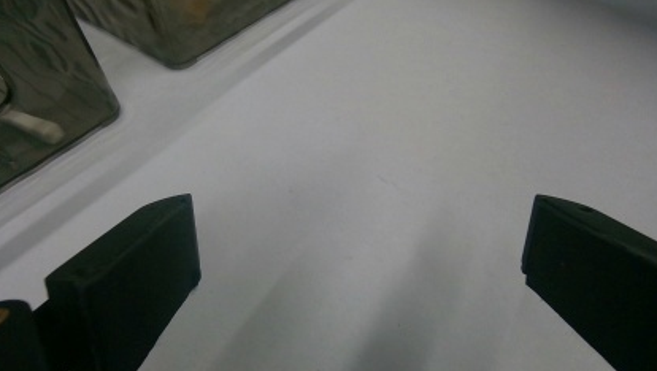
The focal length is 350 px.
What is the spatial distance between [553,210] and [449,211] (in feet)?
0.28

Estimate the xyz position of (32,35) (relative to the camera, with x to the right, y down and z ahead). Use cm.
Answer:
(-10.6, -5.4, 12.3)

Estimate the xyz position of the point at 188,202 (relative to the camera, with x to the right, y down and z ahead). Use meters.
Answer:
(-0.035, 0.004, 0.086)

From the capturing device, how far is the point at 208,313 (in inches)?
4.81

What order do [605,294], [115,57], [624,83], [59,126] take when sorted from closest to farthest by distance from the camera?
[605,294], [59,126], [115,57], [624,83]

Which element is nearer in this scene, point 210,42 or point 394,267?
point 394,267

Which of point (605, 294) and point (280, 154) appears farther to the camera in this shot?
point (280, 154)

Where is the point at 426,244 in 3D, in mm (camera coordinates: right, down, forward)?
(41, 25, 144)

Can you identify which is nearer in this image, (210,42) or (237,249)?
(237,249)

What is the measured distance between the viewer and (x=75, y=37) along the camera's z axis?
136mm

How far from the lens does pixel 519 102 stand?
7.95 inches

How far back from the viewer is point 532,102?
20.3 cm

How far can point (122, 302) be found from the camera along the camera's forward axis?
0.06 m

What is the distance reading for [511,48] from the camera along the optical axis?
0.23 metres

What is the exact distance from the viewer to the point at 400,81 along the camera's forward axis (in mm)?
204

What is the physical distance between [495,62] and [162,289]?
23.1cm

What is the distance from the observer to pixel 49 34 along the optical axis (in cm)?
12.8

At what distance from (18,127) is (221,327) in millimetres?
112

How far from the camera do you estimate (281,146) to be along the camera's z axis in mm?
169

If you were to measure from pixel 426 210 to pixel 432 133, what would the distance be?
0.05 metres

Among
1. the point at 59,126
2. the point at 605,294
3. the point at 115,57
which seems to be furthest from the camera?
the point at 115,57

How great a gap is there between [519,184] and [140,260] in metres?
0.16

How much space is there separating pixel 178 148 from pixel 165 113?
0.03m
